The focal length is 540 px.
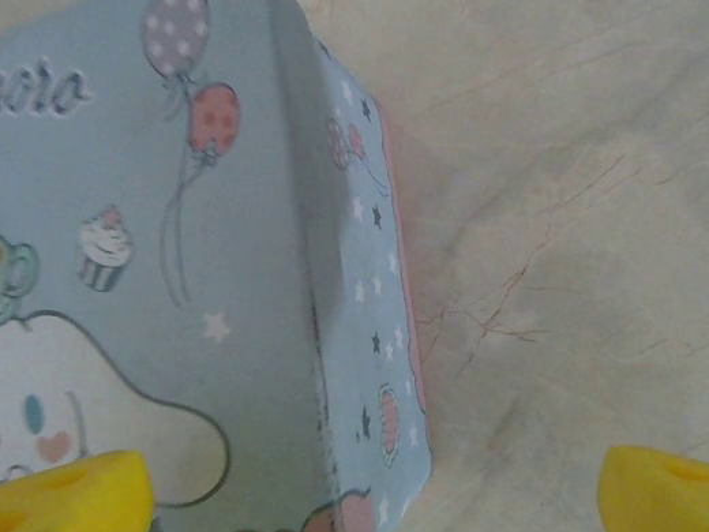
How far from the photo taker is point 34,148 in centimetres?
11.3

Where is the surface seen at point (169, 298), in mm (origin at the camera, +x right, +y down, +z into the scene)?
(-34, 6, 100)

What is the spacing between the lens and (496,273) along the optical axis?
0.502 feet

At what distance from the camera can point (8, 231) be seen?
11.5 cm

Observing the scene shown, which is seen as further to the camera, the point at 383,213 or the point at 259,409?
the point at 383,213

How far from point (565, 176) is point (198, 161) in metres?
0.100

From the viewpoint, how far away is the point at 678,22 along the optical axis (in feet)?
0.458

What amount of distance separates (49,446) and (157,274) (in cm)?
4.5

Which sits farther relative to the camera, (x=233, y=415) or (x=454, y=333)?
(x=454, y=333)

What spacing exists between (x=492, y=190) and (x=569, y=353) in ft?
0.166

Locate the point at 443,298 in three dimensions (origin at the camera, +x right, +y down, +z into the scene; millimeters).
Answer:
(26, 10, 158)

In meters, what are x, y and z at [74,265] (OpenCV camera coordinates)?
(-0.056, 0.000, 0.108)

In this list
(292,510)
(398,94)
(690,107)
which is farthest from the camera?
(398,94)

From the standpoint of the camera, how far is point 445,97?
0.161 metres

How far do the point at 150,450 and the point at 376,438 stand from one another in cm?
4.4

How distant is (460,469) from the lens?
0.504ft

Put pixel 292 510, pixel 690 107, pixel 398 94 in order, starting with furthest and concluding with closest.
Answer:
1. pixel 398 94
2. pixel 690 107
3. pixel 292 510

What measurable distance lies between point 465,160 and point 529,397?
0.231 feet

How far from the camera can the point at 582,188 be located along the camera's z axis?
14.6cm

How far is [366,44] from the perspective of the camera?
0.171 metres

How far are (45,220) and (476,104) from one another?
116 millimetres

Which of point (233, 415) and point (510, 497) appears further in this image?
point (510, 497)

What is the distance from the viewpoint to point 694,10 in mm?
138
